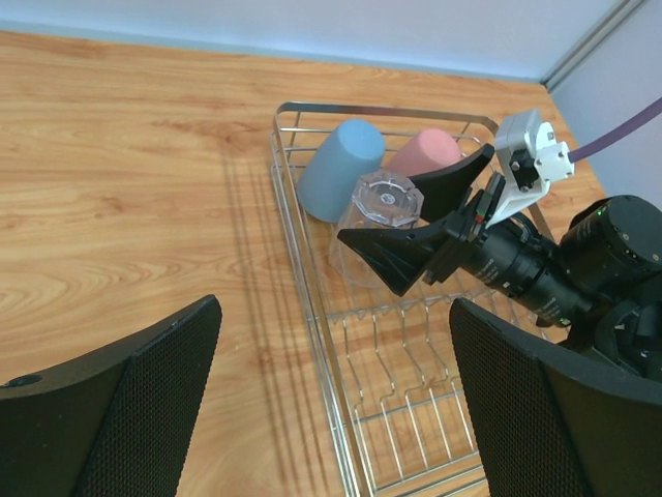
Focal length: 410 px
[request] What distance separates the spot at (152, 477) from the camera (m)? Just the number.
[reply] 0.096
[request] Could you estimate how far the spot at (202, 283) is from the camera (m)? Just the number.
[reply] 0.420
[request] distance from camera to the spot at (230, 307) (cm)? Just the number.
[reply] 42.0
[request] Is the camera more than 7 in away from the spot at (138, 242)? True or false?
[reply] True.
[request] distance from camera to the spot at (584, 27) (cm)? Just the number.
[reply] 76.6
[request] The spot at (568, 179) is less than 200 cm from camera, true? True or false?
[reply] True.
